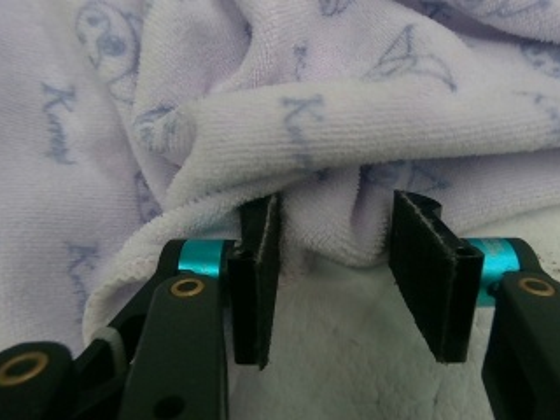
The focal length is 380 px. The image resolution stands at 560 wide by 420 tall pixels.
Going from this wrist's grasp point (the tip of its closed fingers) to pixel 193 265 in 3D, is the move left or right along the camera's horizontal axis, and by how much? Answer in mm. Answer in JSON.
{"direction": "left", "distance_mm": 31}

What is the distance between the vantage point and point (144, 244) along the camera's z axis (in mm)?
92

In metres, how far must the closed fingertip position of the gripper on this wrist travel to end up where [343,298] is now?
0.02

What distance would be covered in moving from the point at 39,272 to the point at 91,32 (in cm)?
6.6

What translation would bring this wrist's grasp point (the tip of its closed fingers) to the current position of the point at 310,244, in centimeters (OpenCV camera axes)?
(-0.7, 0.2, -2.1)

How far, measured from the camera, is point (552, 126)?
0.10 meters

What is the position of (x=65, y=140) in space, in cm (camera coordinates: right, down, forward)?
(-5.9, -1.9, 10.7)

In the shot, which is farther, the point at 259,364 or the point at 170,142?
the point at 170,142

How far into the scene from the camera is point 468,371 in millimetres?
90

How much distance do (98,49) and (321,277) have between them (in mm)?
89

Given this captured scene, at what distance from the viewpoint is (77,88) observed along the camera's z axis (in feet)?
0.37

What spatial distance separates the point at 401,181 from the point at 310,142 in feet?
0.10

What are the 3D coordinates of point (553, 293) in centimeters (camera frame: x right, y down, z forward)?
(4.7, 1.4, 6.3)

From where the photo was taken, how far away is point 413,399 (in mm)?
90

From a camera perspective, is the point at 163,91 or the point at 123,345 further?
the point at 163,91

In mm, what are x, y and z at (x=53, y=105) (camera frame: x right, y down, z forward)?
(-64, -29, 109)

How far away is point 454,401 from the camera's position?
8.8cm

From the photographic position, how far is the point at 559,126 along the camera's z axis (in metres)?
0.10

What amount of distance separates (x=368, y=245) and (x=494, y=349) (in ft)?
0.11

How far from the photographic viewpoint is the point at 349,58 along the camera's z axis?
0.10m

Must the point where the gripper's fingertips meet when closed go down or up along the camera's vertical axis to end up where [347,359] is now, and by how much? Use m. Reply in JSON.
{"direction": "down", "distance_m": 0.032}

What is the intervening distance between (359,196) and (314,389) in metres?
0.05

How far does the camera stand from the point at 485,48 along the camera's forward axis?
10.0cm

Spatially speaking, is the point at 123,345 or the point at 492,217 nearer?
the point at 123,345
